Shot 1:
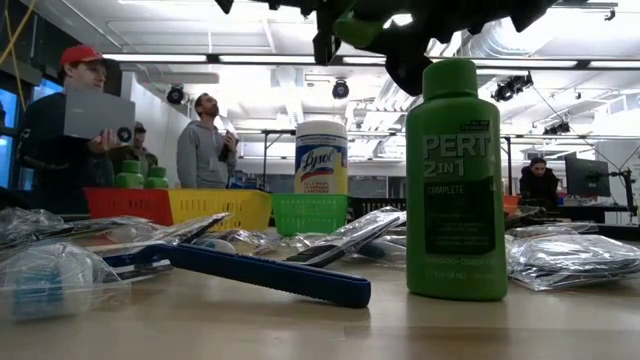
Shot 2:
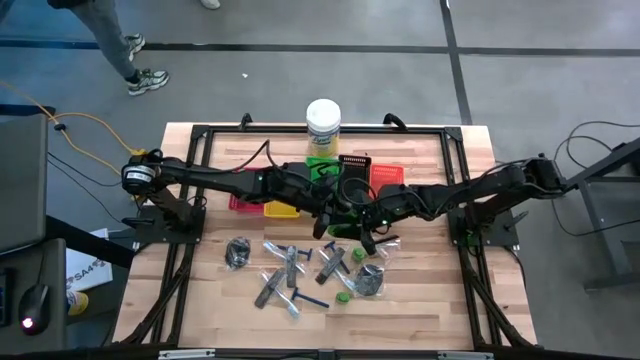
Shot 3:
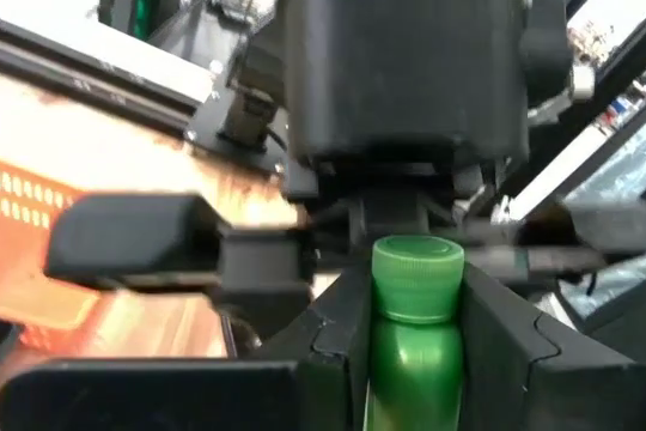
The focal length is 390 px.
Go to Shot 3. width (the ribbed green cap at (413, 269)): 2.0 cm.
